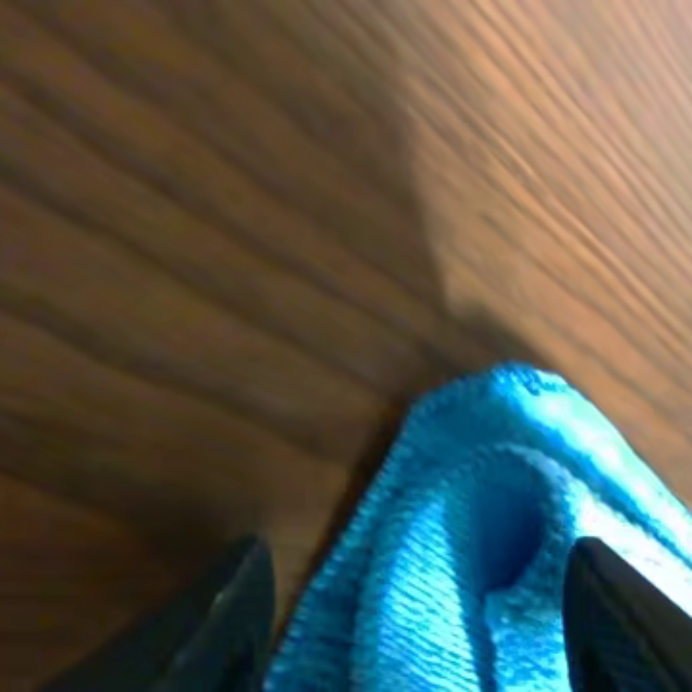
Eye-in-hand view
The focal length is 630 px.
Find the left/right offset of the blue cloth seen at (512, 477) relative to the tips of the gripper. (in meters)

right: 0.019 m

Determine if the end effector, advanced 0.01 m along its pointing direction, would still be short of the blue cloth. (yes/no)

yes

